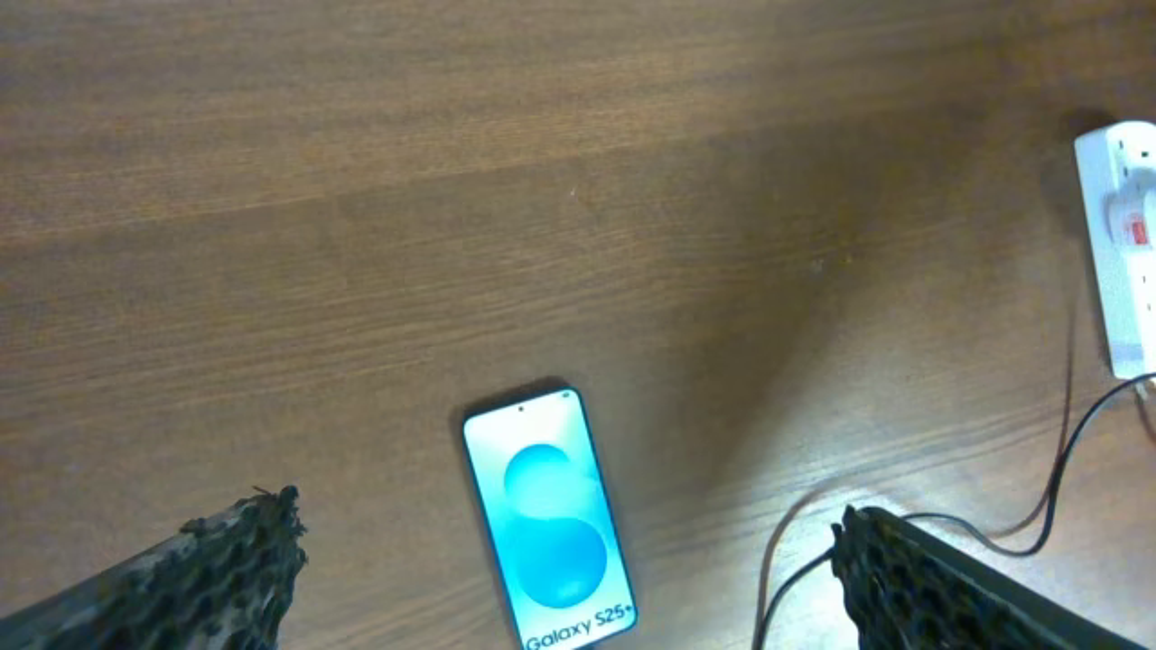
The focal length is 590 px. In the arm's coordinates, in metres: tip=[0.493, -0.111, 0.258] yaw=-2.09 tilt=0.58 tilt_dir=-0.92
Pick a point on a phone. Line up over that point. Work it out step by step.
Phone: at (528, 436)
Going straight down, the gripper lands at: (467, 410)
Error right in the picture ≈ 0.036 m
Error up in the picture ≈ -0.015 m
Picture right, in the arm's axes = (cos(yaw), sin(yaw)) = (cos(-2.09), sin(-2.09)) = (-0.496, -0.868)
Picture up, in the arm's axes = (-sin(yaw), cos(yaw)) = (0.868, -0.496)
Move = error right × picture right + error up × picture up = 0.036 × (-0.496, -0.868) + (-0.015) × (0.868, -0.496) = (-0.031, -0.024) m
New position = tip + move = (0.493, -0.111) + (-0.031, -0.024) = (0.462, -0.135) m
Distance to move = √((-0.031)² + (-0.024)²) = 0.039 m
Lined up before moving (within 0.02 m)? 0.039 ≥ 0.02, so no
